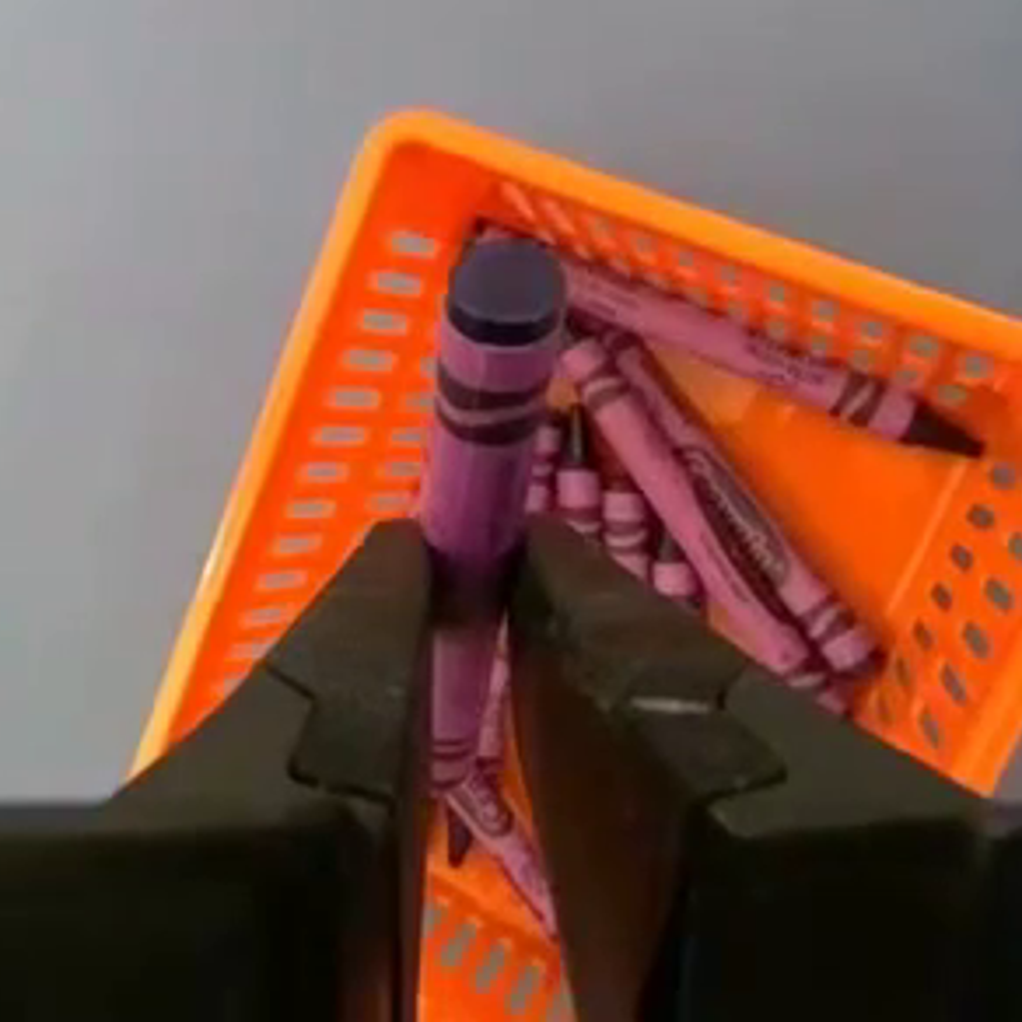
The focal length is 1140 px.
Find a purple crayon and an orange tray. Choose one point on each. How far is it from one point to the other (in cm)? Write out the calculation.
Purple crayon: pixel (789, 582), depth ≈ 19.4 cm
Orange tray: pixel (967, 547), depth ≈ 17.7 cm
Gap in the image plane ≈ 2.3 cm
Depth gap = 19.4 − 17.7 = 1.7 cm
Total distance = √(gap in the image plane² + depth gap²) = √(2.3² + 1.7²) = 2.9 cm
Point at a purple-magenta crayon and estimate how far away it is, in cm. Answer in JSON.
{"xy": [498, 334], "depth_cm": 8.4}
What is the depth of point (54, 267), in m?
0.27
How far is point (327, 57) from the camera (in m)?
0.24
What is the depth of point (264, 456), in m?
0.18
